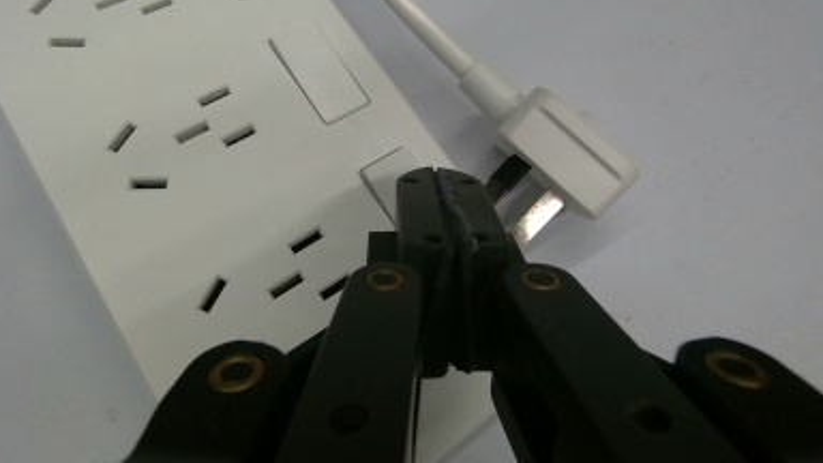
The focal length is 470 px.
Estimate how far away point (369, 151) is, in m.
0.117
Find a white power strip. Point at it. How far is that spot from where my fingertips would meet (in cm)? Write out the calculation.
Where the fingertips would meet: at (442, 236), depth ≈ 11.4 cm
White power strip: at (204, 106), depth ≈ 11.5 cm
Forward = object depth - fingertip depth = 11.5 - 11.4 = 0.1 cm
Right of the fingertips ≈ -5.9 cm
Down from the fingertips ≈ -3.2 cm
Distance = sqrt(forward^2 + right^2 + down^2) = sqrt(0.1^2 + (-5.9)^2 + (-3.2)^2) = 6.7 cm
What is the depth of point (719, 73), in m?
0.175
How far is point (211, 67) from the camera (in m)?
0.118
